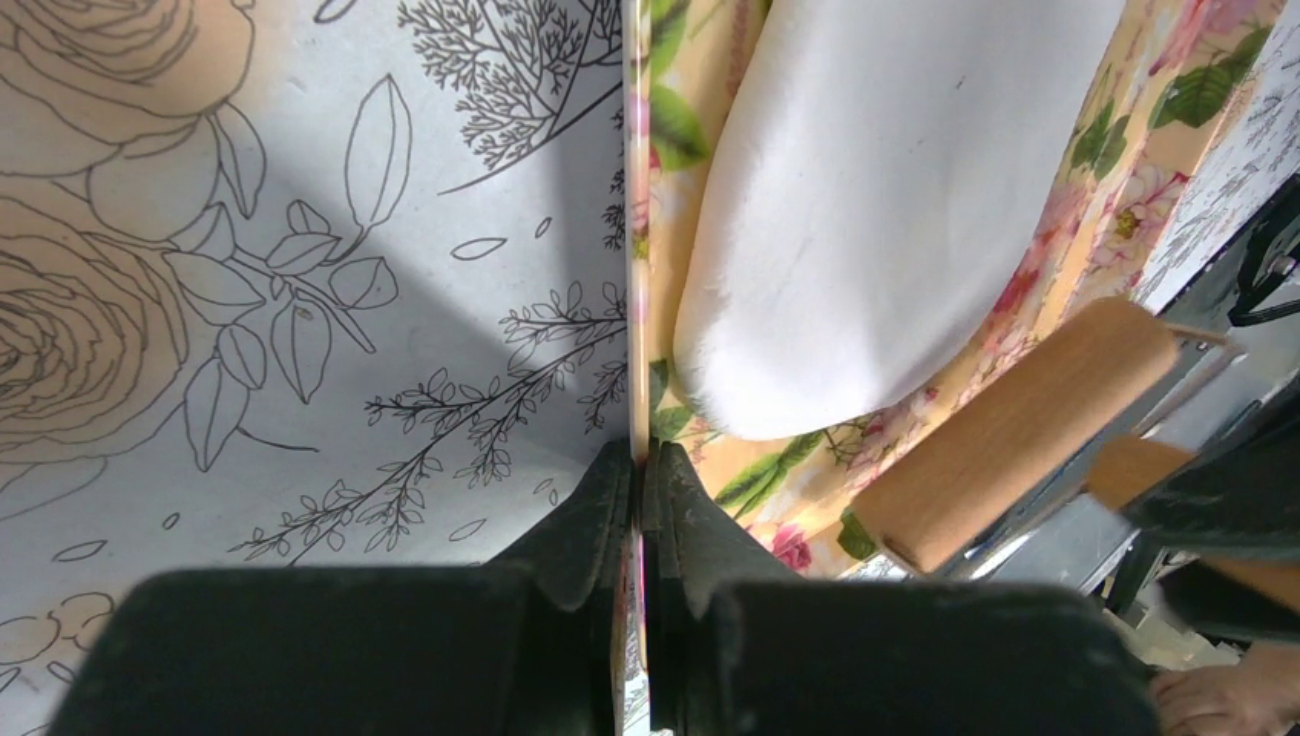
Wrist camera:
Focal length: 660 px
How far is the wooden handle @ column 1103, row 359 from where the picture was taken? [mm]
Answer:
191 millimetres
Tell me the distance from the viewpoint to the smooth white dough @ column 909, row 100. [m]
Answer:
0.121 metres
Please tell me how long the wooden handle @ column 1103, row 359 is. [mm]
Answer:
105 millimetres
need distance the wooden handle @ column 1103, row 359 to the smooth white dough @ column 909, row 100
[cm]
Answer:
11.9 centimetres
